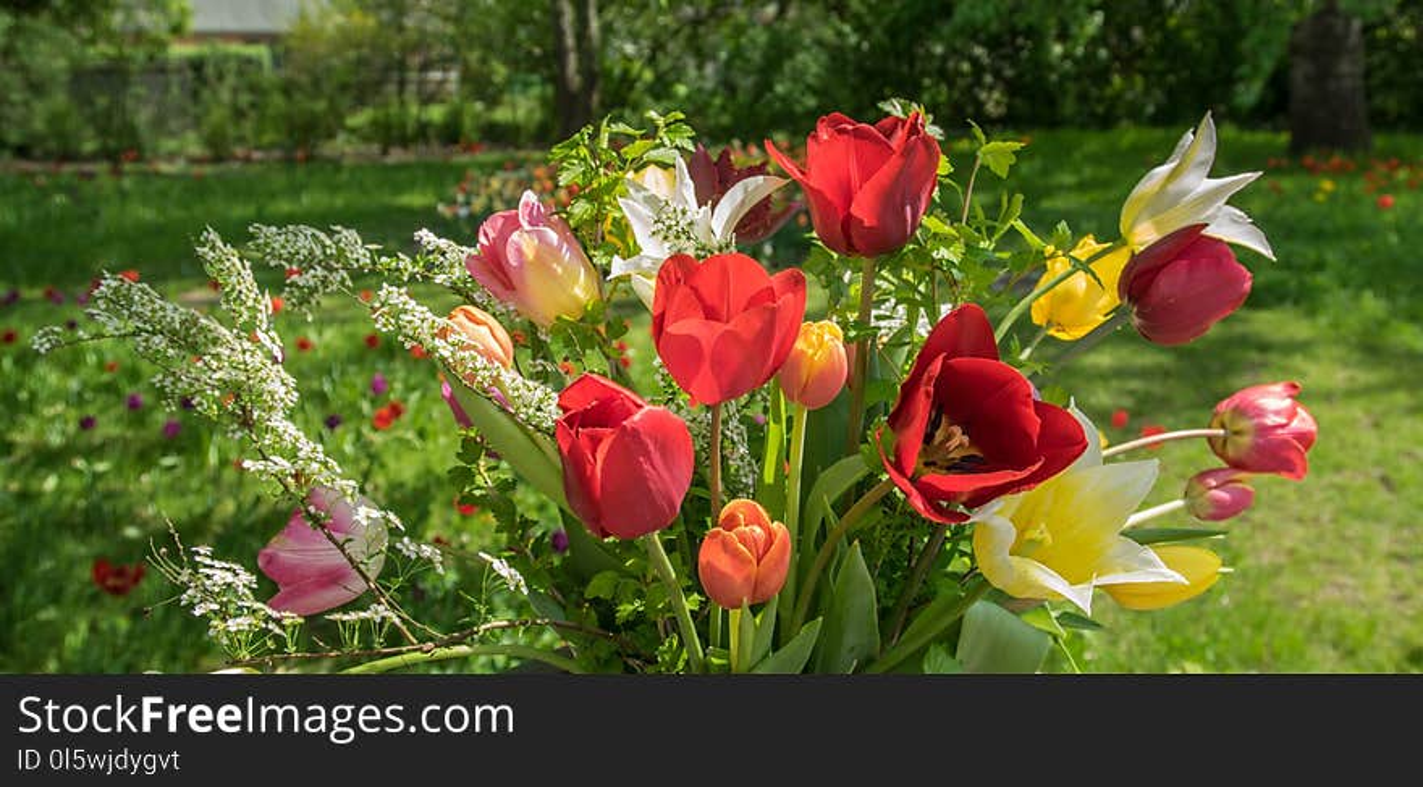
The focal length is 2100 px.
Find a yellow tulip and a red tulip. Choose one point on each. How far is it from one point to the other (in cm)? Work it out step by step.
Yellow tulip: at (1071, 532), depth ~ 93.2 cm
Red tulip: at (972, 425), depth ~ 89.0 cm
Difference in the image plane ~ 6.9 cm
Depth difference = 93.2 - 89.0 = 4.2 cm
Distance = sqrt(difference in the image plane**2 + depth difference**2) = sqrt(6.9**2 + 4.2**2) = 8.1 cm
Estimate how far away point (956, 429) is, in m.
0.898
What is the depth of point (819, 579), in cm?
98.5
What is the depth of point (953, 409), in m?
0.892
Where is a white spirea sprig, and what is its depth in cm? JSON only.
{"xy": [463, 357], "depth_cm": 88.3}
